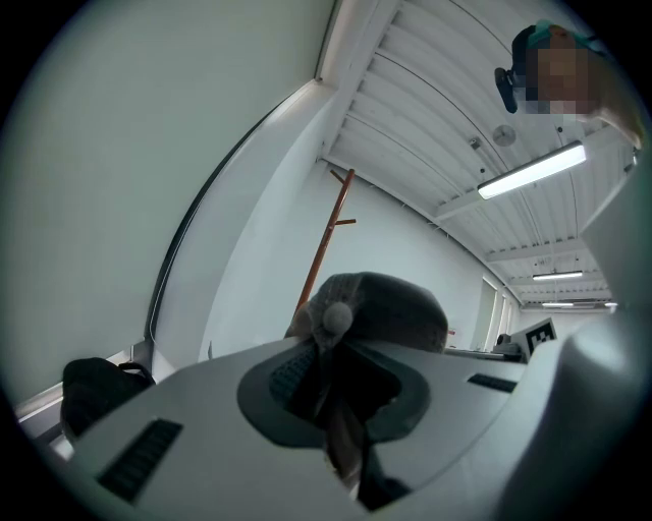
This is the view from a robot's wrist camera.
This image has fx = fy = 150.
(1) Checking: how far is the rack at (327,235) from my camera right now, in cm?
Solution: Somewhere near 60.0 centimeters.
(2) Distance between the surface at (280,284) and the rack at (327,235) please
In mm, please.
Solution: Close to 1047 millimeters.
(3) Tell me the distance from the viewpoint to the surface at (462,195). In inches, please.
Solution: About 60.2 inches from the camera.
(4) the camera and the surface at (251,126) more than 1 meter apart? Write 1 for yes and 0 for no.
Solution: 0
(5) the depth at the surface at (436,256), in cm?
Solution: Its depth is about 205.1 centimeters.
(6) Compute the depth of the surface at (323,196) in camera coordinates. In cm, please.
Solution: Roughly 169.0 centimeters from the viewpoint.
